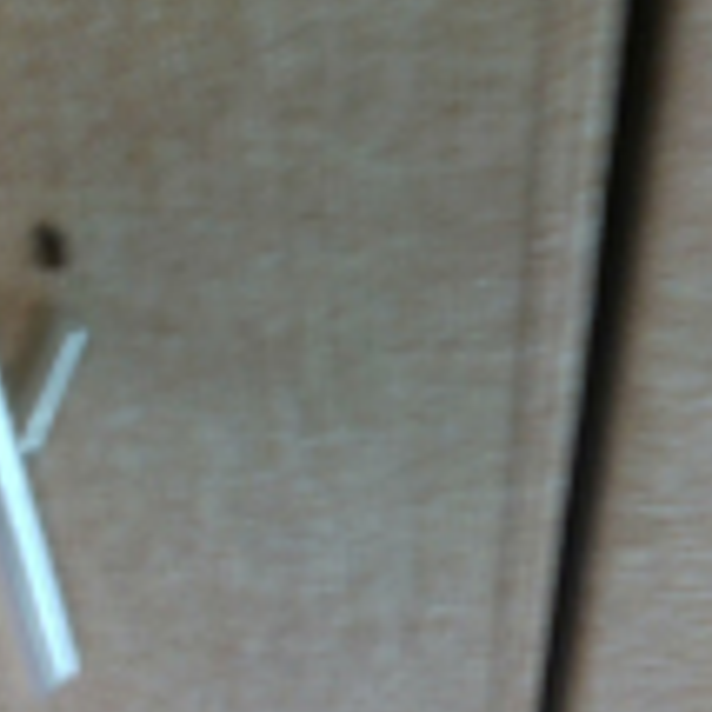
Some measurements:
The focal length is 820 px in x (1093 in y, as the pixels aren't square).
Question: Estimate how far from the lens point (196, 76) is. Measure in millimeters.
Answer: 138

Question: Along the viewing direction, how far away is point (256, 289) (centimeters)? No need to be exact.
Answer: 15

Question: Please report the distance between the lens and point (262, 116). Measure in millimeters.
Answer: 141

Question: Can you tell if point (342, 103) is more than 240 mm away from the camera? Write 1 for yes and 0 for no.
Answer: 0

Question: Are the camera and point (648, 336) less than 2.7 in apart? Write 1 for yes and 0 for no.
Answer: 0

